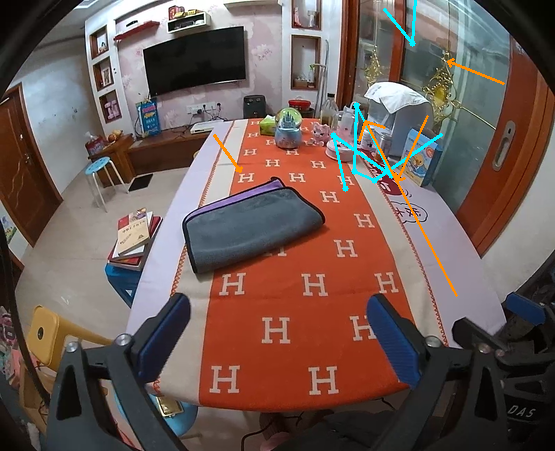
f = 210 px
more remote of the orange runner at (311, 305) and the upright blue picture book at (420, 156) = upright blue picture book
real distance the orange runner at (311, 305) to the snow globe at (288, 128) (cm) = 61.8
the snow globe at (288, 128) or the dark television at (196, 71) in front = snow globe
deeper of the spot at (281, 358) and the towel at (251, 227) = towel at (251, 227)
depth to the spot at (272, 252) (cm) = 43.1
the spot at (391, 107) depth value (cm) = 58.4
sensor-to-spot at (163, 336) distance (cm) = 7.8
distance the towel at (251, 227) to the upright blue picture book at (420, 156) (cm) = 60.9
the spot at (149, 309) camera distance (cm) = 33.8
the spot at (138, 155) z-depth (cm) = 193.1
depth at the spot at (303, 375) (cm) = 27.1
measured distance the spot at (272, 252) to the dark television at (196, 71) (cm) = 222.2
